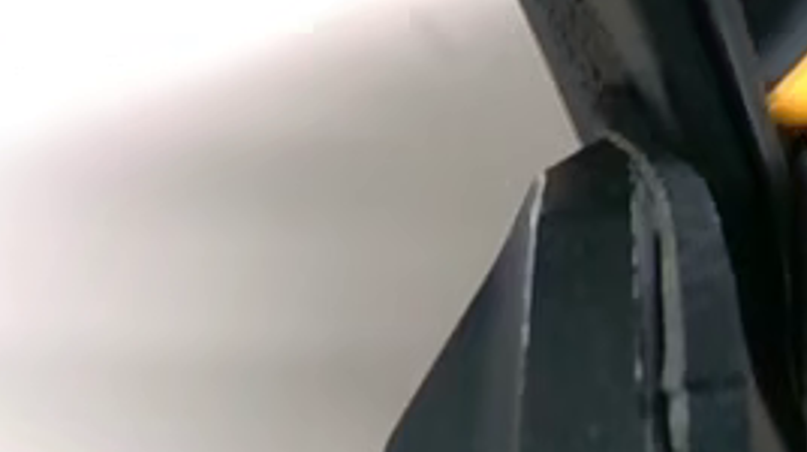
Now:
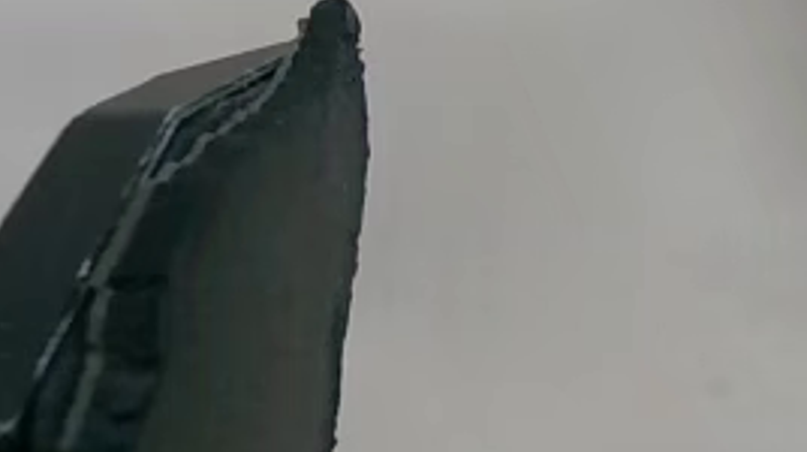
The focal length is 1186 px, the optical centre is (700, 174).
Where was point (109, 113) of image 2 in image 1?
on the gripper
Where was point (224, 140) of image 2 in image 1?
on the gripper
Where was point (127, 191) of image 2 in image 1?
on the gripper
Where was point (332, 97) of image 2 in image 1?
on the gripper
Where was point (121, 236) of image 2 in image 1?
on the gripper
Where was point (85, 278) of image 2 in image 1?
on the gripper
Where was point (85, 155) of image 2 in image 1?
on the gripper
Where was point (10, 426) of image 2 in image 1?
on the gripper
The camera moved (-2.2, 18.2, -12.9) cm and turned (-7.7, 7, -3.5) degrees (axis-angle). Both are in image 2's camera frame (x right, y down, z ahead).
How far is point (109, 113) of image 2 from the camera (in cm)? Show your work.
Match in image 1: it moves with the camera, so can't triangulate
Estimated depth ≈ 7.1 cm
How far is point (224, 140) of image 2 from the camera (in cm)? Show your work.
Match in image 1: it moves with the camera, so can't triangulate
Estimated depth ≈ 6.9 cm
